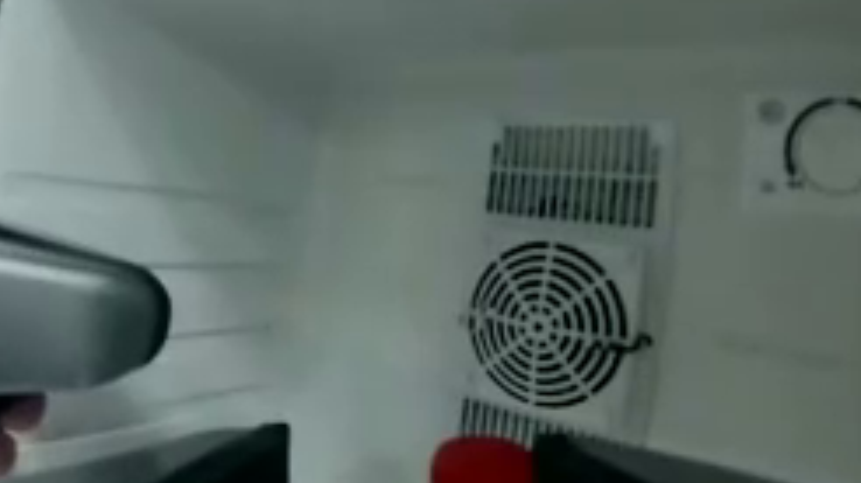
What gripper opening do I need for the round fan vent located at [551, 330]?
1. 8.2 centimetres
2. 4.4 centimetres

1

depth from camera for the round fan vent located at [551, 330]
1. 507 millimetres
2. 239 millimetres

2

